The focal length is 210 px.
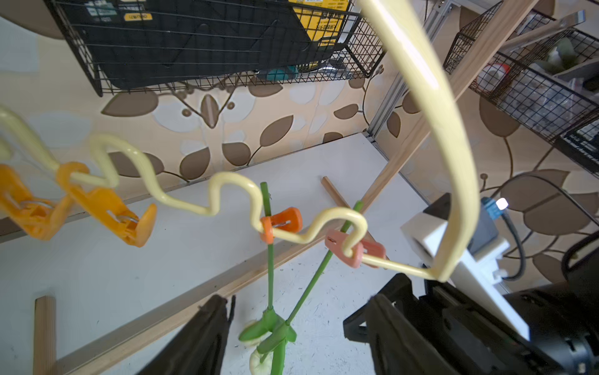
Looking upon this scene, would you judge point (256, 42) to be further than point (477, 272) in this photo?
Yes

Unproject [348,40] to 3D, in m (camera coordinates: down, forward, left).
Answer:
(-0.232, 0.353, -0.084)

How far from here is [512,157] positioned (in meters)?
0.524

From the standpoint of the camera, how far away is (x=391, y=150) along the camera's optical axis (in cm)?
80.5

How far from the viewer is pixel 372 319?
0.299 feet

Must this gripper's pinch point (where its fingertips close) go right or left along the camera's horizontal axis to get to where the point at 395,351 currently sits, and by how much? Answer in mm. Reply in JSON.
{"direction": "right", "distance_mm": 32}

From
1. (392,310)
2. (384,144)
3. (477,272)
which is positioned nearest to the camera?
(392,310)

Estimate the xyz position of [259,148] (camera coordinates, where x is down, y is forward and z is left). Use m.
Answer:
(-0.101, 0.594, 0.112)

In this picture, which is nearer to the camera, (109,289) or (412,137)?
(412,137)

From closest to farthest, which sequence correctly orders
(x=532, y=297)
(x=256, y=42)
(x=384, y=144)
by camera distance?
(x=532, y=297) < (x=256, y=42) < (x=384, y=144)

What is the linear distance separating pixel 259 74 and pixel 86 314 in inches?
18.19

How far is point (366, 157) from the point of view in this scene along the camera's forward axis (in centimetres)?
71.8

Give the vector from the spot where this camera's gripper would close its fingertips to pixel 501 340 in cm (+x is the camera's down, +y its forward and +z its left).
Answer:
(3.7, 3.2, -12.3)

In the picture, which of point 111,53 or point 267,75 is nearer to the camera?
point 111,53

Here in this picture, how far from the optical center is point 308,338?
0.395 metres

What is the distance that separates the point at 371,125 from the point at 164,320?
809 mm

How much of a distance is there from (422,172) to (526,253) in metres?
0.326

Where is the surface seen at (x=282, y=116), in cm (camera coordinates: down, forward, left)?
(-17.4, 55.0, 4.4)

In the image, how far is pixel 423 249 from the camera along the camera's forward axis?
149mm

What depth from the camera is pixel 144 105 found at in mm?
366

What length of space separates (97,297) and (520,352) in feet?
1.804

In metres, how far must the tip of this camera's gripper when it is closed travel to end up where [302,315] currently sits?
0.370

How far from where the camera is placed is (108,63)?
17.2cm

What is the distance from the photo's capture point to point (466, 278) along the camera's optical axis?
0.465ft

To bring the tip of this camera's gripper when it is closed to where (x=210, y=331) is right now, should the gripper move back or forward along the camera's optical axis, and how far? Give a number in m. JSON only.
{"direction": "back", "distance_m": 0.019}

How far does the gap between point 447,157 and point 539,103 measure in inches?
18.01

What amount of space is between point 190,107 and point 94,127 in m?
0.154
